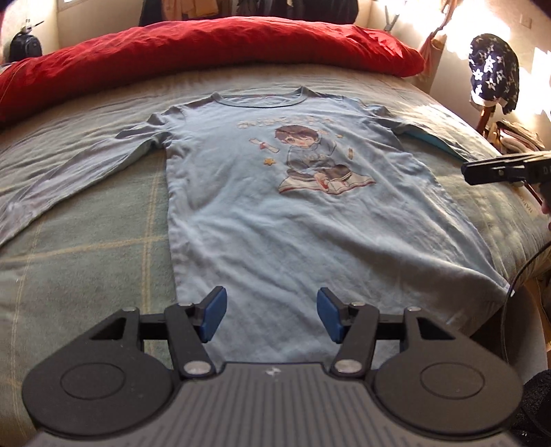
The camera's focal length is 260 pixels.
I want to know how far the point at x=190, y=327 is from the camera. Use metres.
approximately 0.081 m
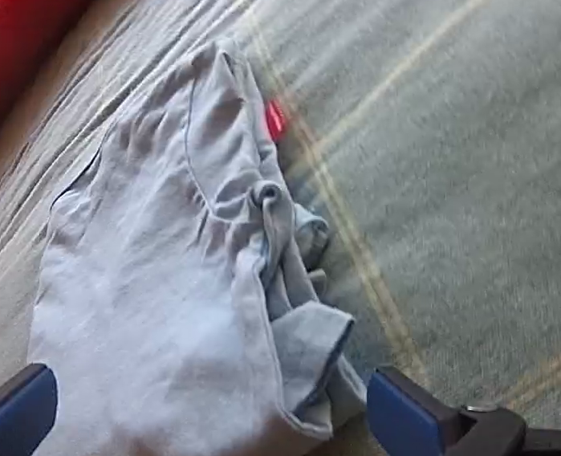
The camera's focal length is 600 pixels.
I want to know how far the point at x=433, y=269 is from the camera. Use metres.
approximately 0.206 m
